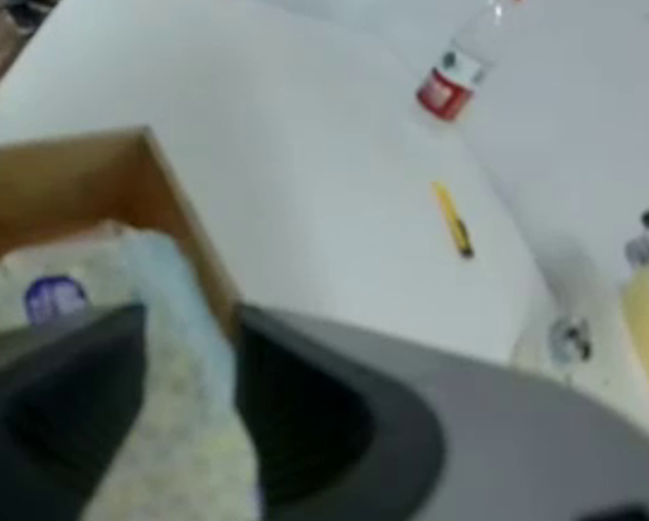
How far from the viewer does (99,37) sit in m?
0.289

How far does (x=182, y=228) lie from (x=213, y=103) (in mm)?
223

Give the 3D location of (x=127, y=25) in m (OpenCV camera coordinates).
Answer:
(-0.224, -0.280, 0.324)

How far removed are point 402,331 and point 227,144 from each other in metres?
0.212

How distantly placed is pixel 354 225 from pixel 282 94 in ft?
0.601

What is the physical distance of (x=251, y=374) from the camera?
0.115 metres

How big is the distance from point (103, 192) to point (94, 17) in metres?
0.313

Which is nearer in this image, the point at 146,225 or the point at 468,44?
the point at 146,225

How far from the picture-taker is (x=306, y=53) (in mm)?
485

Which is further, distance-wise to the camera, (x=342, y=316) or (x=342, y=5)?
(x=342, y=5)

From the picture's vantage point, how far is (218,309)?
0.508ft

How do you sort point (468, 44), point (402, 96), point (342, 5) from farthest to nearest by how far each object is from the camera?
point (342, 5)
point (402, 96)
point (468, 44)

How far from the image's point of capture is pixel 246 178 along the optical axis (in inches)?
11.73

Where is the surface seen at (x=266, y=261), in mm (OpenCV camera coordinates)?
(-41, 2, 268)

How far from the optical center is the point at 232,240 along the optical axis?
0.261 metres

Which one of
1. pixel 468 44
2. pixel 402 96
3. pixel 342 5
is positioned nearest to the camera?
pixel 468 44

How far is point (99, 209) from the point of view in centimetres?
18.8

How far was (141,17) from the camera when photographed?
13.59 inches

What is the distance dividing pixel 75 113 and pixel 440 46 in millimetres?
594

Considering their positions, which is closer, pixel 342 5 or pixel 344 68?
pixel 344 68

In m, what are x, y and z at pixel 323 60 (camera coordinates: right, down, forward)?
(0.015, -0.288, 0.494)

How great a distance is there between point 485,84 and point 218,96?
0.410 meters

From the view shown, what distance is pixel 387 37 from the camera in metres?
0.679
